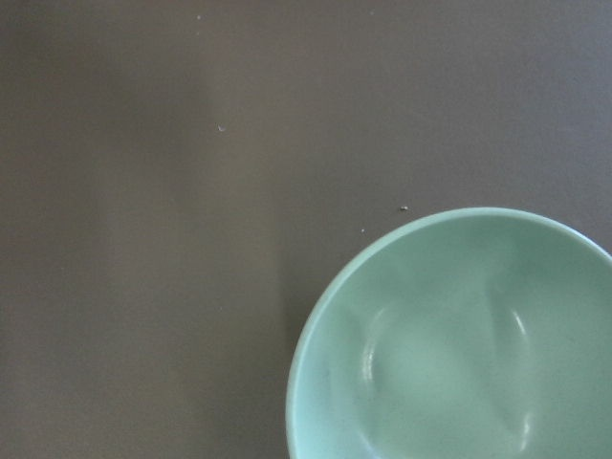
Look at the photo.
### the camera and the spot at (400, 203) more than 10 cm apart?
Yes.

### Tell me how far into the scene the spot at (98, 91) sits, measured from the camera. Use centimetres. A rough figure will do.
The spot at (98, 91) sits 20 cm from the camera.

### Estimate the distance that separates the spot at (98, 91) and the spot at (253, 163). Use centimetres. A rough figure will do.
The distance separating the spot at (98, 91) and the spot at (253, 163) is roughly 8 cm.

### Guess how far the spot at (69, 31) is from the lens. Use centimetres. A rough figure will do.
The range from the camera to the spot at (69, 31) is 20 cm.

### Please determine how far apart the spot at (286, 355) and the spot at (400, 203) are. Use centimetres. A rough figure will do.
The real-world distance between the spot at (286, 355) and the spot at (400, 203) is approximately 9 cm.

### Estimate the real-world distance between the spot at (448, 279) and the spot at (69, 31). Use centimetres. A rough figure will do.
A straight line from the spot at (448, 279) to the spot at (69, 31) would be 20 cm long.

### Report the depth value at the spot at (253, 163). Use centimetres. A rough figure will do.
The range from the camera to the spot at (253, 163) is 20 cm.

